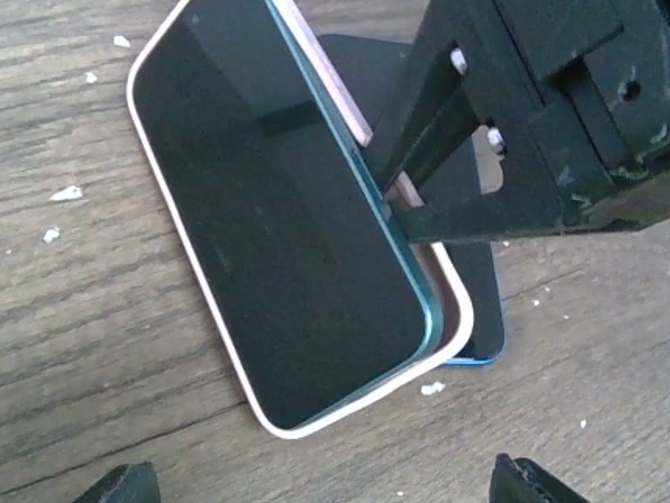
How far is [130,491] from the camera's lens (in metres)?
0.080

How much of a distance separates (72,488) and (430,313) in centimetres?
11.7

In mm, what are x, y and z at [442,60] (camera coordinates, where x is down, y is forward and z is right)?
(-46, 149, 26)

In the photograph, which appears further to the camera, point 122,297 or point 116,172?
point 116,172

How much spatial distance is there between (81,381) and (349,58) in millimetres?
169

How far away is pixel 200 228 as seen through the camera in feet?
0.669

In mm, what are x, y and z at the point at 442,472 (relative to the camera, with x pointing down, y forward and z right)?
(76, 207, 37)

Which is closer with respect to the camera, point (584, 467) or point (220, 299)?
point (220, 299)

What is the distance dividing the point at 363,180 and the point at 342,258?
22 millimetres

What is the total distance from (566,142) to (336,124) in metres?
0.078

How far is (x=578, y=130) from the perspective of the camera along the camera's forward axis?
108 millimetres

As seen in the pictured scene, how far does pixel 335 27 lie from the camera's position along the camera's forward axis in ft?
0.943

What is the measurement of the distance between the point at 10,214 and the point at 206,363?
0.085 meters

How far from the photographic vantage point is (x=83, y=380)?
19.0 cm

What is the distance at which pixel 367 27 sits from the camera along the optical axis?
293 millimetres

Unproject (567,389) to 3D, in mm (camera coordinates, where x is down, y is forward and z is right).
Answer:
(53, 234, 89)

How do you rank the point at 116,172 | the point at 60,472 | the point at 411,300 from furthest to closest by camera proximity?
the point at 116,172
the point at 60,472
the point at 411,300

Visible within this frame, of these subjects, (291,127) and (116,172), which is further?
(116,172)

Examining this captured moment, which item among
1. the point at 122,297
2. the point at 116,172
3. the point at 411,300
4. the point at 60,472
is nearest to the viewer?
the point at 411,300

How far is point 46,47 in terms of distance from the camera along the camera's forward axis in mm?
241

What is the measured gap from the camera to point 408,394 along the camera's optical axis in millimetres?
217

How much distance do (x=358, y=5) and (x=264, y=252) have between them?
16.6 cm

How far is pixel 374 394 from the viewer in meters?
0.165
